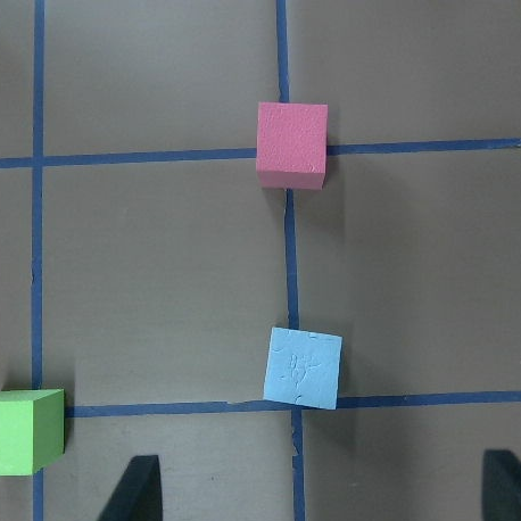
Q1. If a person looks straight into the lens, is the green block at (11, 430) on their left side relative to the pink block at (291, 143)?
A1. no

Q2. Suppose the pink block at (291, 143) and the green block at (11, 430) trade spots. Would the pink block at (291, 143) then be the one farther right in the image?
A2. no

